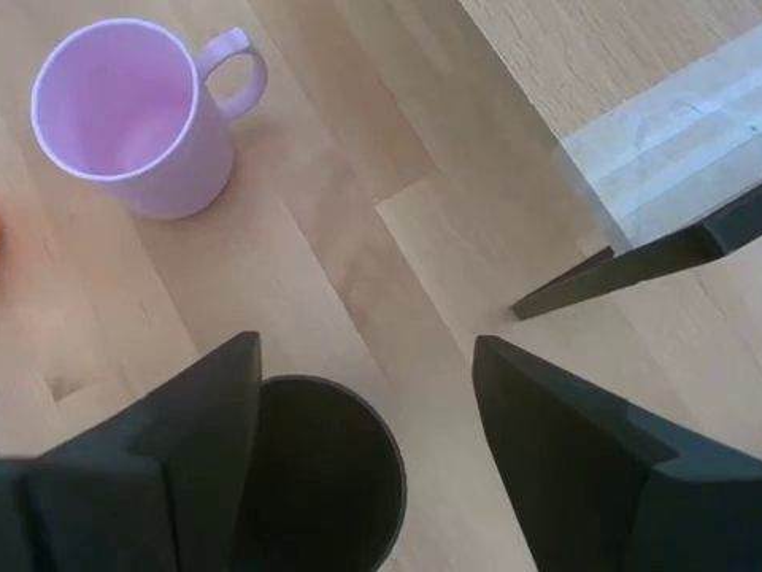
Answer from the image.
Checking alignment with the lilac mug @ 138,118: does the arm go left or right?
left
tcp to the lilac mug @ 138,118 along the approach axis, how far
approx. 245 millimeters
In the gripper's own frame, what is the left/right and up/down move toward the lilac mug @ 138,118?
126 millimeters to the left, then 42 millimeters up
